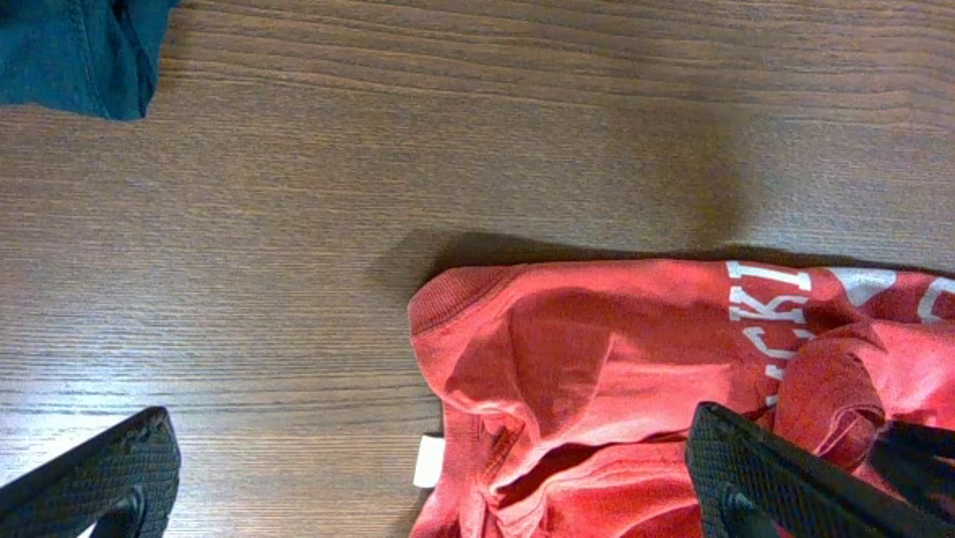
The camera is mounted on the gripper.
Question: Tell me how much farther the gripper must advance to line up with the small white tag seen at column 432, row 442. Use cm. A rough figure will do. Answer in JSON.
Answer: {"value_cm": 14}

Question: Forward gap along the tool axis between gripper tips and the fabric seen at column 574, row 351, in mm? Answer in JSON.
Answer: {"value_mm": 125}

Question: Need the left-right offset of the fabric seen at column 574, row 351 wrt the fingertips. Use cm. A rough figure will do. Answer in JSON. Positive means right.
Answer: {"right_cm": 6}

